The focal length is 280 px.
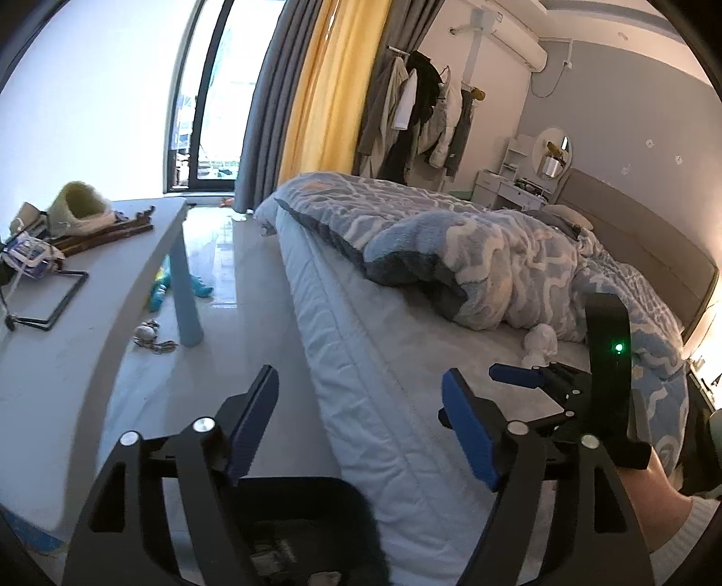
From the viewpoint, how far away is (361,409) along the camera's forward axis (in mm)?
346

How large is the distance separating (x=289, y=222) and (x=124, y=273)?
639 millimetres

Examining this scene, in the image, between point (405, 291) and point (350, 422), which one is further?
point (405, 291)

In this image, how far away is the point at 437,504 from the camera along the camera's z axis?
0.21m

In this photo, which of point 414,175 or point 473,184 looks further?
point 473,184

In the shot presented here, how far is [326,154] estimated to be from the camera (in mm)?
1635

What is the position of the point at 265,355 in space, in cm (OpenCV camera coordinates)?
(-29.2, 17.8, 82.2)

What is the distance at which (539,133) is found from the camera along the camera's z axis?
1853mm

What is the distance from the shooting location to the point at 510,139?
210.6 centimetres

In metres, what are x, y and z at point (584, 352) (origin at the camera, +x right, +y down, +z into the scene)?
(0.500, 0.120, 0.458)

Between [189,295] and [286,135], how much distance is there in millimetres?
1273

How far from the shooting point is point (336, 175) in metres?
0.93

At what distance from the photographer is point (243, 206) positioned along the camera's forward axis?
1661 mm

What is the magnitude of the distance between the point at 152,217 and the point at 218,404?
494 millimetres

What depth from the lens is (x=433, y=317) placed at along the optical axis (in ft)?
1.32

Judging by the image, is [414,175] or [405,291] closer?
[405,291]

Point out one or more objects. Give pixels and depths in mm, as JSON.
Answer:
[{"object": "light grey quilted mattress", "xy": [375, 383], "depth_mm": 338}, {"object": "blue-and-white patterned fleece blanket", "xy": [497, 253], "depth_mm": 335}, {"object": "table leg", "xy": [185, 300], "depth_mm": 695}]

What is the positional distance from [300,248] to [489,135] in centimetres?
234.7
